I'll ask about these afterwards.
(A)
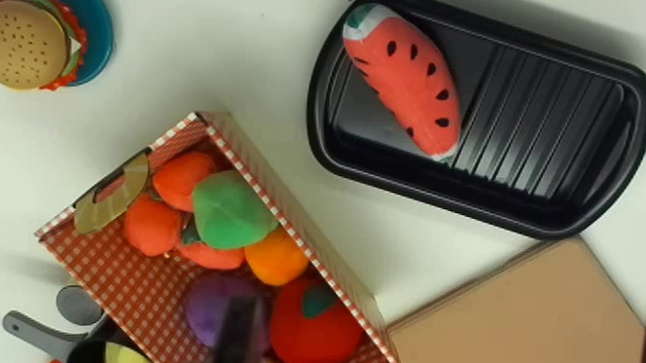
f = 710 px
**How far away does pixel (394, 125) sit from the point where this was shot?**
approximately 58.5 cm

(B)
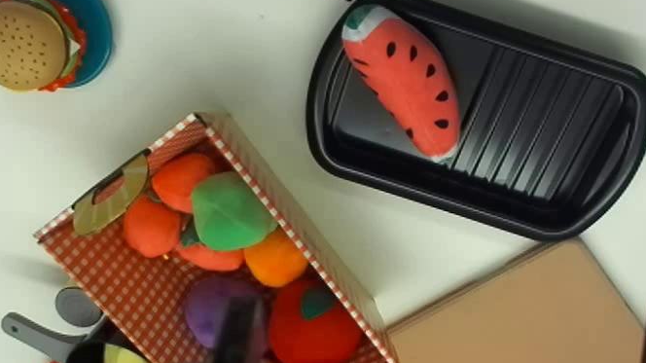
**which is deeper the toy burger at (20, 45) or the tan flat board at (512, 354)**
the tan flat board

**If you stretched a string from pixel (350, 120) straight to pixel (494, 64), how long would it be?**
approximately 12.0 cm

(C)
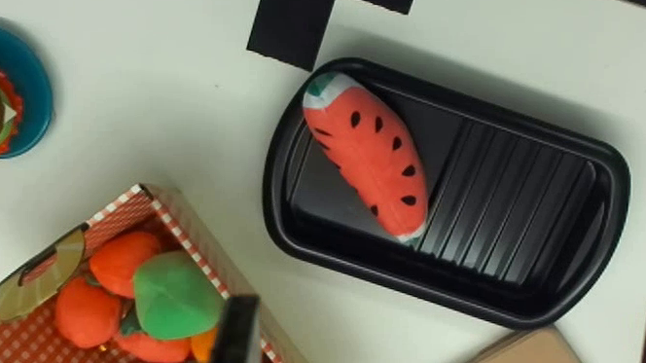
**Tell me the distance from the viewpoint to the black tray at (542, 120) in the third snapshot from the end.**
approximately 56.6 cm

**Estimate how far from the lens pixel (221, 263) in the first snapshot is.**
approximately 60.4 cm

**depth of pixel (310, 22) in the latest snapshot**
approximately 50.8 cm

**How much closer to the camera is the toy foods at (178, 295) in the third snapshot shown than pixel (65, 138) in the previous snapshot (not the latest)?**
15.1 cm

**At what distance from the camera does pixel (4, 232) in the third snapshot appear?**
approximately 56.8 cm

